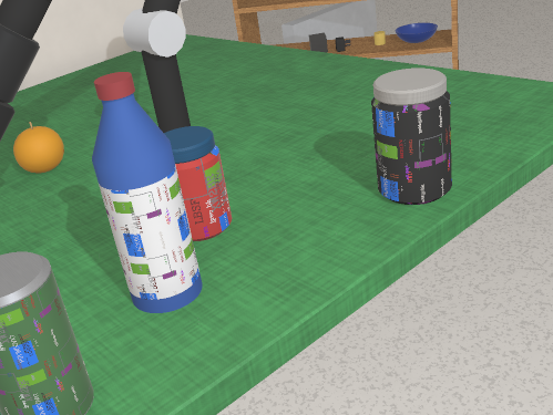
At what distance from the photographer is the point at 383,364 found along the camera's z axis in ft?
5.023

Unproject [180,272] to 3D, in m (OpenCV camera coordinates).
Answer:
(-0.083, 0.056, 0.573)

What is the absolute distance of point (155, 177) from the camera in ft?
1.735

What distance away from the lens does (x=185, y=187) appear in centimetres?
64.8

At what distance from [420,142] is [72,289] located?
0.364m

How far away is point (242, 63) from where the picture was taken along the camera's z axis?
1.236 metres

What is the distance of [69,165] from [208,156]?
1.138ft

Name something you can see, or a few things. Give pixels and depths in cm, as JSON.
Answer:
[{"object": "jar", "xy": [201, 180], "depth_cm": 64.8}, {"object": "bottle", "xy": [143, 200], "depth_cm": 53.1}, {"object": "can", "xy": [24, 344], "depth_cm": 42.7}]

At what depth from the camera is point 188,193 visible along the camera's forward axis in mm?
651

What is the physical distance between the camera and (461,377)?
1.467 m

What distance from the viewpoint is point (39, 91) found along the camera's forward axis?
127.6cm

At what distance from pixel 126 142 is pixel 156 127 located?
0.032 meters

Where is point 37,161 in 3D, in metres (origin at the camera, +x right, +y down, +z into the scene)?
(-0.319, -0.062, 0.872)

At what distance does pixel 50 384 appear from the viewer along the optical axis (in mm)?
448
